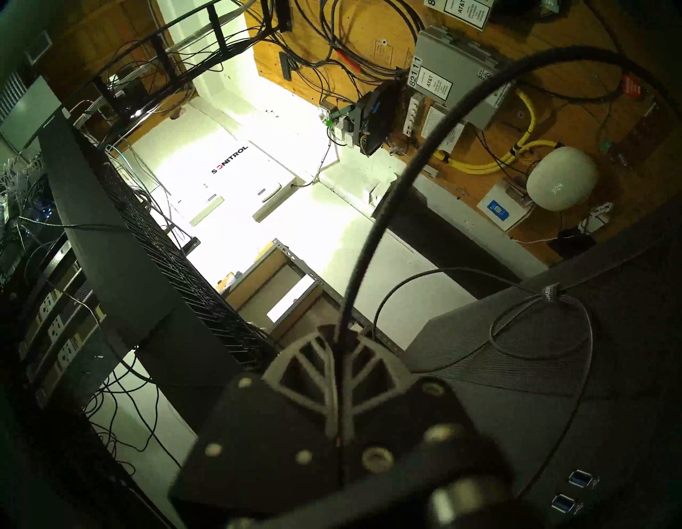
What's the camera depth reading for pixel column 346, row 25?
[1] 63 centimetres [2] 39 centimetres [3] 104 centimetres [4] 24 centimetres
[3] 104 centimetres
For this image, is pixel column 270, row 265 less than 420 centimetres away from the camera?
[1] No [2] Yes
[2] Yes
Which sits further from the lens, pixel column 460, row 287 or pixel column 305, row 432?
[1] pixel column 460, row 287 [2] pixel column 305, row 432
[1] pixel column 460, row 287
